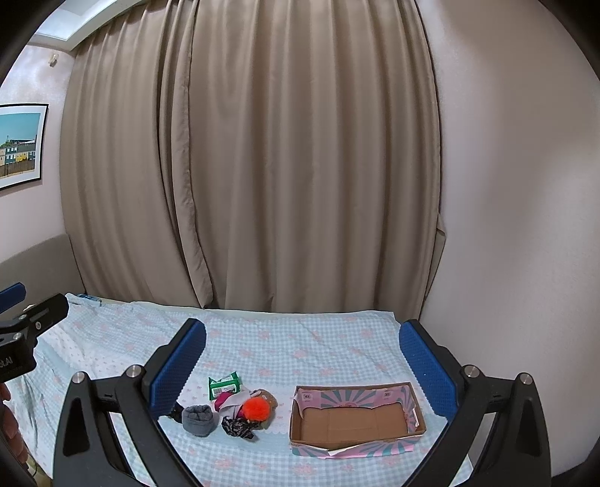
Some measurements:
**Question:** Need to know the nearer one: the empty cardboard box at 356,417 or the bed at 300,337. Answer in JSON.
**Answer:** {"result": "empty cardboard box"}

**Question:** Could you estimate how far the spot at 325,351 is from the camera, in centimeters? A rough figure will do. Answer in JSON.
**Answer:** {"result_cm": 73}

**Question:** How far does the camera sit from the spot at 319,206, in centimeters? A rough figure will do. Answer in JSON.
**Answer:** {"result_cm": 86}

